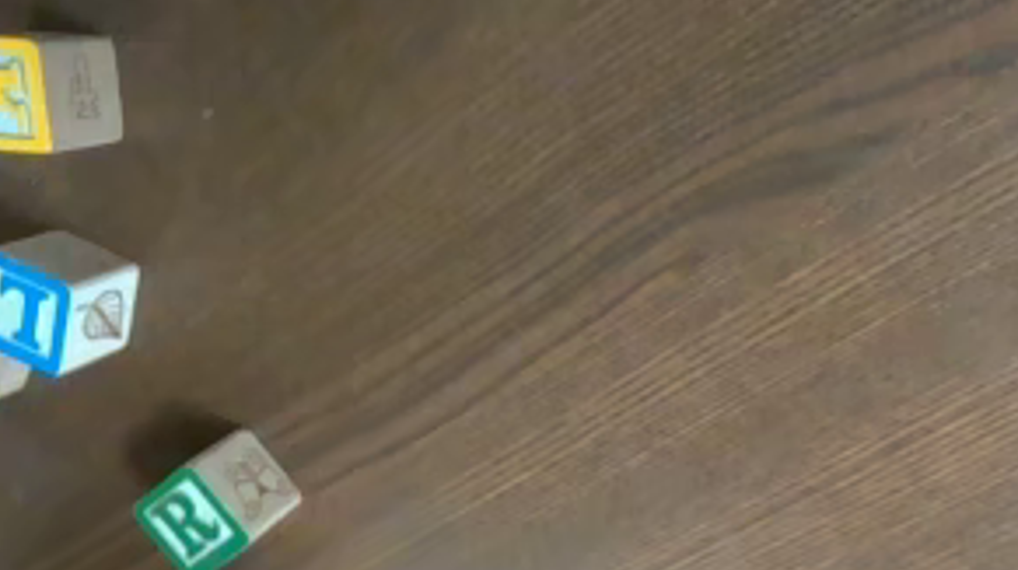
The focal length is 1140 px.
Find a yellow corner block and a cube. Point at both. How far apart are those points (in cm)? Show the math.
Yellow corner block: at (1, 113), depth ≈ 31.0 cm
Cube: at (225, 498), depth ≈ 33.9 cm
Gap in the image plane ≈ 12.0 cm
Depth gap = 33.9 − 31.0 = 2.9 cm
Straight-line distance = √(gap in the image plane² + depth gap²) = √(12.0² + 2.9²) = 12.3 cm
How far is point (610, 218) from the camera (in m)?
0.312
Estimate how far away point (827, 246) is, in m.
0.301
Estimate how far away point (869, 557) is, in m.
0.327
